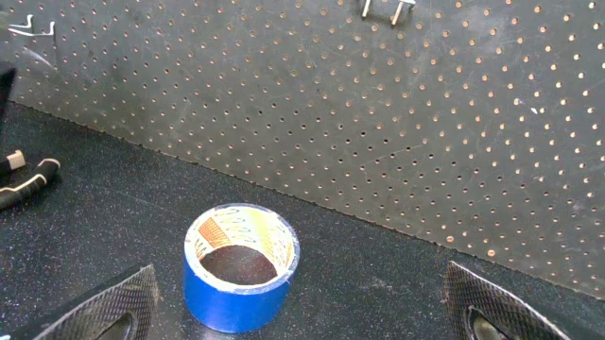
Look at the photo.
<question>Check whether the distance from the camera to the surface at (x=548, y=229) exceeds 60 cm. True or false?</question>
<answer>False</answer>
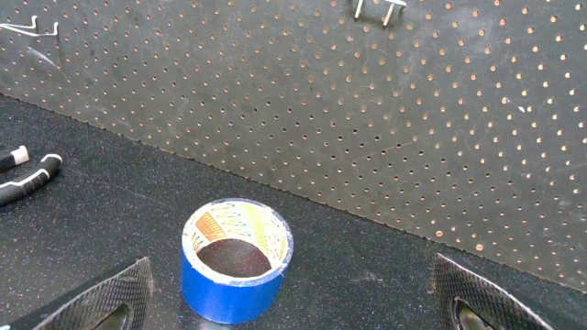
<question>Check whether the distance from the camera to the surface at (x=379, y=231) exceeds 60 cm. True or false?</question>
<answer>False</answer>
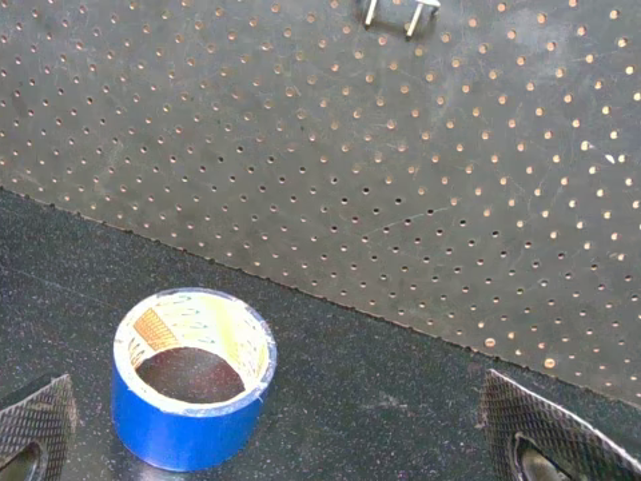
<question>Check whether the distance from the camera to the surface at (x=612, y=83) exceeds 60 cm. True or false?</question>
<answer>False</answer>
